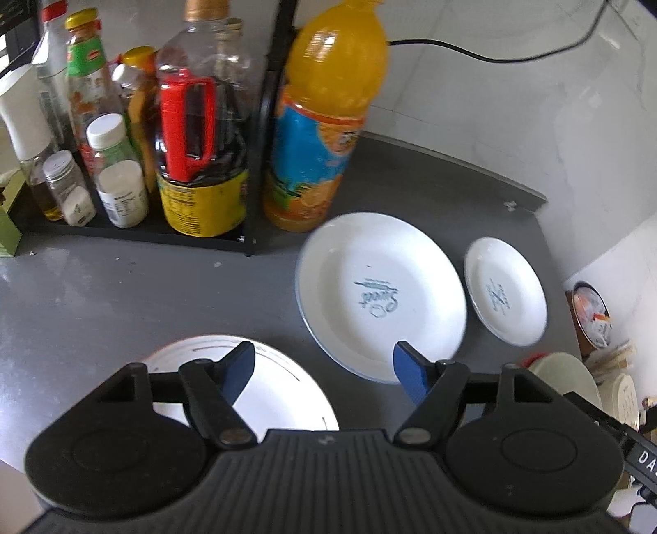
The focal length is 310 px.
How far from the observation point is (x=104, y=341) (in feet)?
0.81

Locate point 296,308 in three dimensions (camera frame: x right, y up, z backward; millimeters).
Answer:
(-31, -39, -324)

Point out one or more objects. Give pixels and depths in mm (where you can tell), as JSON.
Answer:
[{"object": "black wire rack", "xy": [136, 230]}, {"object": "cream bowl", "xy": [567, 378], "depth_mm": 271}, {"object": "smaller white plate", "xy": [505, 304], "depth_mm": 400}, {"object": "orange juice bottle", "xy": [325, 123], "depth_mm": 230}, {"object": "large white plate", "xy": [382, 296], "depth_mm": 352}, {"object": "white appliance", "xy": [620, 399]}]

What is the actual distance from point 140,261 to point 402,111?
1.338 ft

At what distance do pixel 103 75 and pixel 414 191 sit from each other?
45.9 cm

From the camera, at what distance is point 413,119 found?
412 millimetres

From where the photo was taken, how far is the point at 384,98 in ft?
1.25

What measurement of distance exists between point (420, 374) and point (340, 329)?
216 millimetres

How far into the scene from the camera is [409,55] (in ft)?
1.04

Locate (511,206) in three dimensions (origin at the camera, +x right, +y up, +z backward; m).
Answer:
(0.379, 0.134, -0.531)

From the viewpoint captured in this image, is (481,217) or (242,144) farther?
(481,217)

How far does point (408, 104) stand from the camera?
38.8 centimetres

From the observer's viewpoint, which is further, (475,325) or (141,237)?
(475,325)

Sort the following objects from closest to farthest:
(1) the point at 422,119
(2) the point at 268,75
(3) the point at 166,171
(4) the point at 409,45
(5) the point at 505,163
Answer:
(2) the point at 268,75
(3) the point at 166,171
(4) the point at 409,45
(1) the point at 422,119
(5) the point at 505,163

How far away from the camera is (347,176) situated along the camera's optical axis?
44.2 centimetres

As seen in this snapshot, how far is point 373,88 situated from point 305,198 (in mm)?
134

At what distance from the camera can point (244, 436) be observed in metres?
0.06

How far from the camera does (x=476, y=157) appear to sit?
470mm
